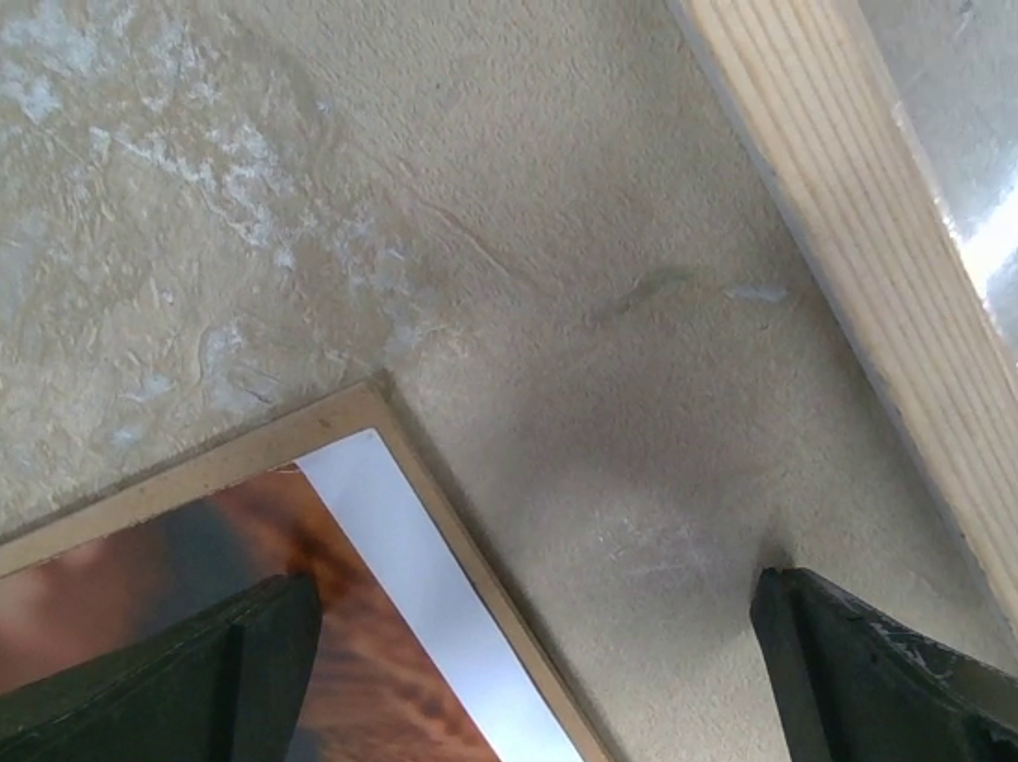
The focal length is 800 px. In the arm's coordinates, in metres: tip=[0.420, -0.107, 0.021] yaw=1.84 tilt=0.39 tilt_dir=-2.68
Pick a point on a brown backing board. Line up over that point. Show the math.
Brown backing board: pixel (787, 50)
Spot straight below the gripper: (544, 573)
Gap right in the picture ≈ 0.034 m
Gap up in the picture ≈ 0.089 m
Picture right, in the arm's axes = (cos(yaw), sin(yaw)) = (cos(1.84), sin(1.84)) = (-0.266, 0.964)
Picture up, in the arm's axes = (-sin(yaw), cos(yaw)) = (-0.964, -0.266)
Move = gap right × picture right + gap up × picture up = 0.034 × (-0.266, 0.964) + 0.089 × (-0.964, -0.266) = (-0.095, 0.009) m
Target = tip + move = (0.420, -0.107) + (-0.095, 0.009) = (0.325, -0.098) m
Distance to move = √((-0.095)² + 0.009²) = 0.095 m
Lined up before the move (within 0.02 m)? 0.095 ≥ 0.02, so no
